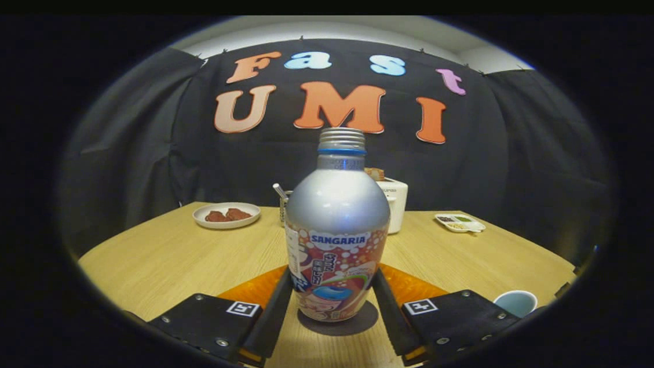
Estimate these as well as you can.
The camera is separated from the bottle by 93 mm.
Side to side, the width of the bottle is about 59 mm.
